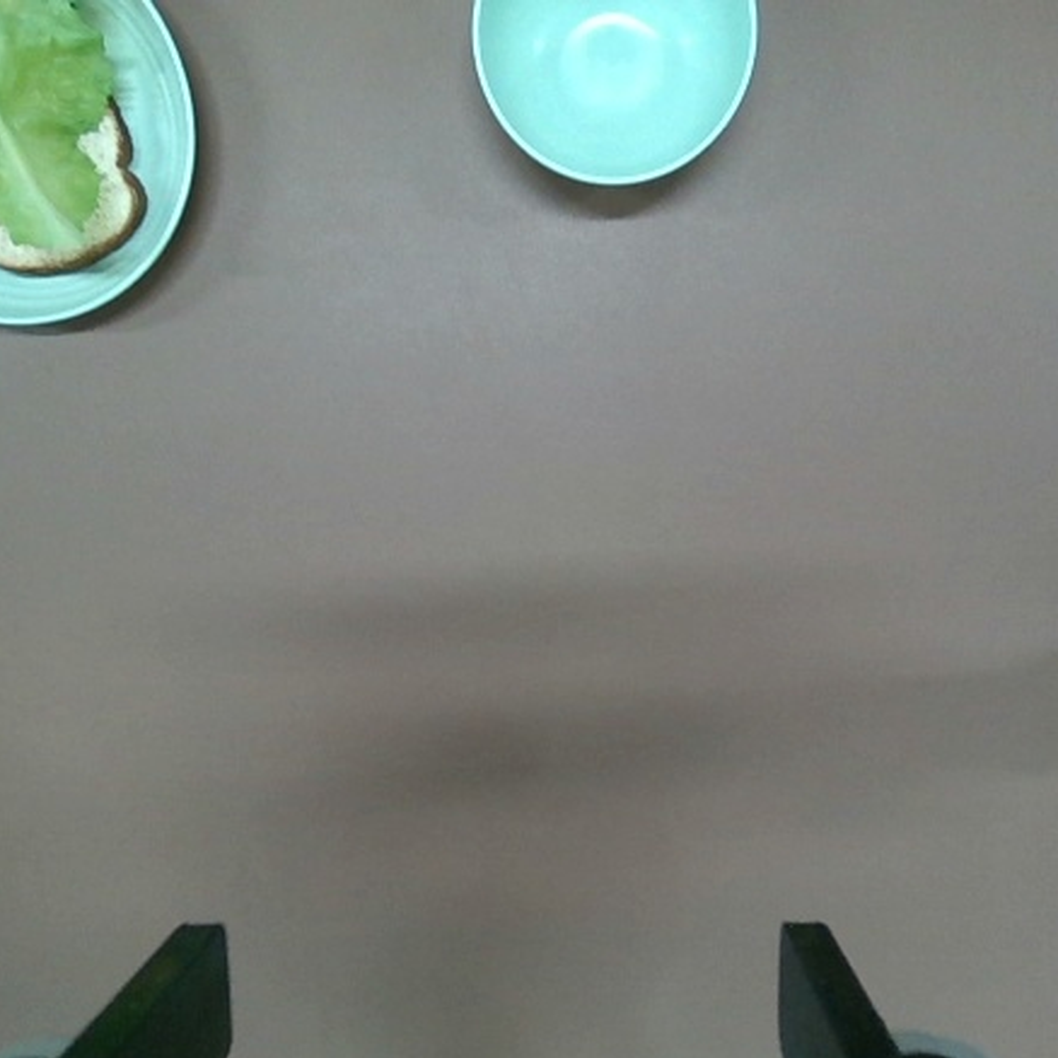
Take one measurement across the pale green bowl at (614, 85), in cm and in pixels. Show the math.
True size ≈ 12.7 cm
Edge pixels: (484, 92), (745, 92)
Size in pixels = 745 - 484 = 261 px
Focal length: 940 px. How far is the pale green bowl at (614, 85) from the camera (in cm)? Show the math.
Depth = focal length * true size / size in pixels = 940 * 12.7 / 261 = 45.7 cm
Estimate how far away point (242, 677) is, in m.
0.557
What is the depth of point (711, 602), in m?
0.555
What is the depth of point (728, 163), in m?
0.500
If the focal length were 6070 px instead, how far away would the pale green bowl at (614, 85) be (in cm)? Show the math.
Depth = focal length * true size / size in pixels = 6070 * 12.7 / 261 = 295.4 cm
